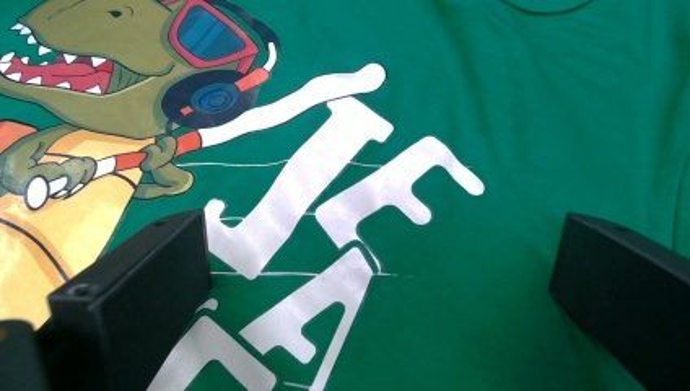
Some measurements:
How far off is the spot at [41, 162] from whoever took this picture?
10.1 cm
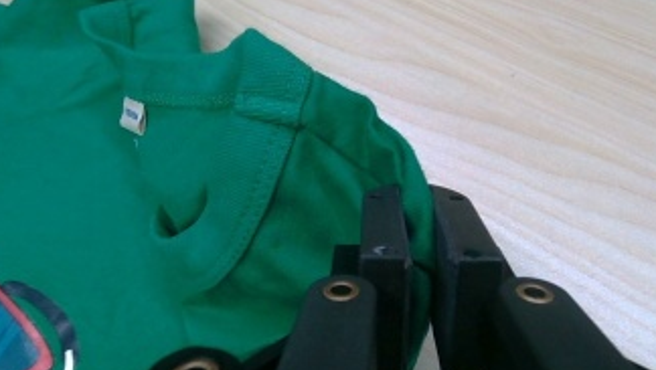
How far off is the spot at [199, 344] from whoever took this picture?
14.4 cm
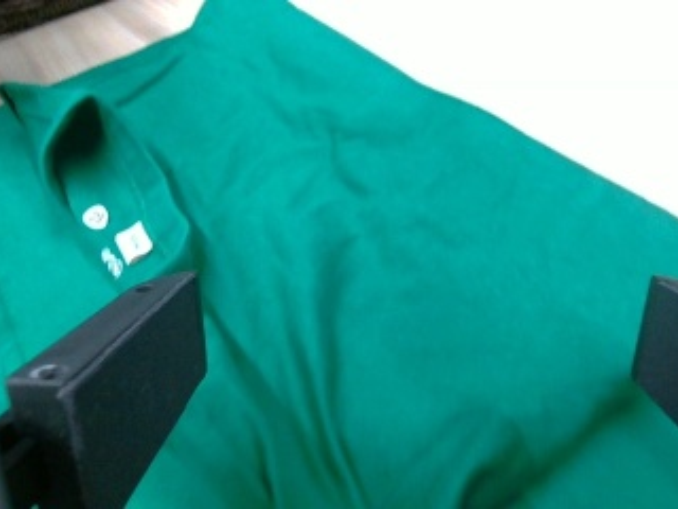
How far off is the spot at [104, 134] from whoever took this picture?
22.2 cm
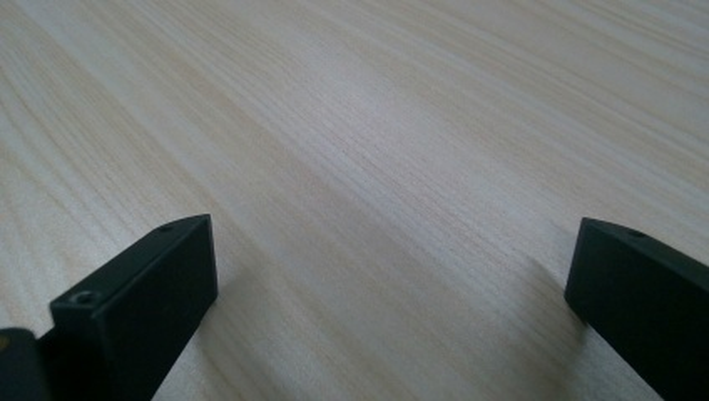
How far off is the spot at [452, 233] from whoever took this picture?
10.2 cm
